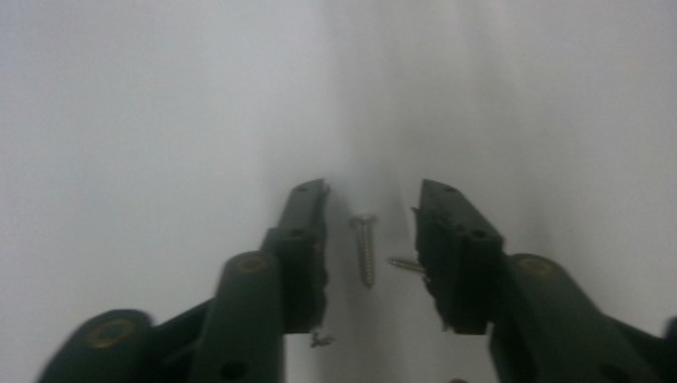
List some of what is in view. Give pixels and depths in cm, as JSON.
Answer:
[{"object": "white tabletop", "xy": [162, 120], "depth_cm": 11.5}, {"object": "small silver screw", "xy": [364, 246], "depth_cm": 11.7}]

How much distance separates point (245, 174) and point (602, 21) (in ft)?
0.456

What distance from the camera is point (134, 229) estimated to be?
4.46 inches

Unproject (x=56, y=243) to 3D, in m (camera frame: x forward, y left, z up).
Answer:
(0.112, 0.091, -0.017)

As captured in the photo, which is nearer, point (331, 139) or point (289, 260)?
point (289, 260)

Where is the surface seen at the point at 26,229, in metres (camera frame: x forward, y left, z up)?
(0.111, 0.101, -0.012)

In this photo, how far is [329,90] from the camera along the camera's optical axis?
11.9 centimetres

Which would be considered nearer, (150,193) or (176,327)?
(176,327)

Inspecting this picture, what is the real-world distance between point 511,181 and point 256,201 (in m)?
0.088

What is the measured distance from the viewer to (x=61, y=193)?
4.42 inches

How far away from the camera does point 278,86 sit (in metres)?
0.118

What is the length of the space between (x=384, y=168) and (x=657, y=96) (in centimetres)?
10.3

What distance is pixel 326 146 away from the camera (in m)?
0.118

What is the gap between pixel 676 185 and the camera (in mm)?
124

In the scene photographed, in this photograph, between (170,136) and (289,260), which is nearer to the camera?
(289,260)

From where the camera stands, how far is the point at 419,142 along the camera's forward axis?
120 mm

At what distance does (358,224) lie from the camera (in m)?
0.117

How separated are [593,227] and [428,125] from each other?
0.227 ft
